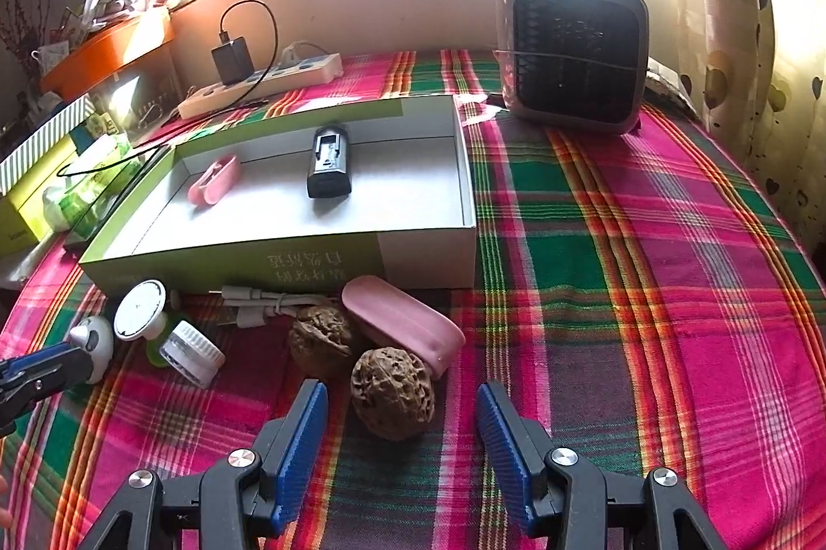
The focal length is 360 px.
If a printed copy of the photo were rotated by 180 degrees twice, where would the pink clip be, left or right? left
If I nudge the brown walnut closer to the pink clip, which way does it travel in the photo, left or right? left
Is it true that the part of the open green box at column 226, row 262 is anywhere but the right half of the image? yes
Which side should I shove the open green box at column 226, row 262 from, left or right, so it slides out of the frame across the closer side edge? right
